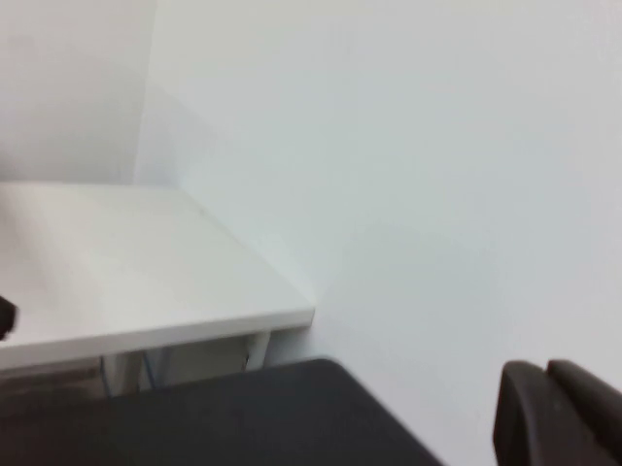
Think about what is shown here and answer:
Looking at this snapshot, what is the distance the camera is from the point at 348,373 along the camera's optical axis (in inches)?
36.15

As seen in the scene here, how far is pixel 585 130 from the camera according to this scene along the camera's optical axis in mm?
617

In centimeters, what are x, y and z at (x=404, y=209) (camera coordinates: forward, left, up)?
(83.2, -14.4, 4.4)

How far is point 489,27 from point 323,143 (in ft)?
1.13

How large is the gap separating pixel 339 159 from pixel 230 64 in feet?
1.35

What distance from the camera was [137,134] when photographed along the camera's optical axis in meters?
1.60

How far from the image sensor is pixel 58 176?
1.53 meters

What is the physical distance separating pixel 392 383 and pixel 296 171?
406 millimetres

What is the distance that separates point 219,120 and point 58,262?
18.57 inches

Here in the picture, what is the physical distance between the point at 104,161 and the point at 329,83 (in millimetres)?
846

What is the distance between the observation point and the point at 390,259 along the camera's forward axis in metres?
0.86

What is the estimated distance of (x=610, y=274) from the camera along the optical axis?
0.59 meters

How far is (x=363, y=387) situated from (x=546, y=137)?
0.45m

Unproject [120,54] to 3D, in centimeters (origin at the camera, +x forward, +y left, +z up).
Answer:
(148.3, 45.7, 46.6)

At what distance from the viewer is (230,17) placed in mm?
1209

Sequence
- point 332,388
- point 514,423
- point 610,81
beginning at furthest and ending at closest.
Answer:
point 332,388 → point 610,81 → point 514,423

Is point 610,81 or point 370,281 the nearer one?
point 610,81

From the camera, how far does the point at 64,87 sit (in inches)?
56.74

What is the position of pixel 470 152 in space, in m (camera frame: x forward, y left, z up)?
(0.735, -0.209, 0.109)

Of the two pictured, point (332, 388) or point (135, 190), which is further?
point (135, 190)

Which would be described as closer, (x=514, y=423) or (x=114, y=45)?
(x=514, y=423)

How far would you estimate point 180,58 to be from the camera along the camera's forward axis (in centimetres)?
140.5

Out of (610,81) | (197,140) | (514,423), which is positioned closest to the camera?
(514,423)
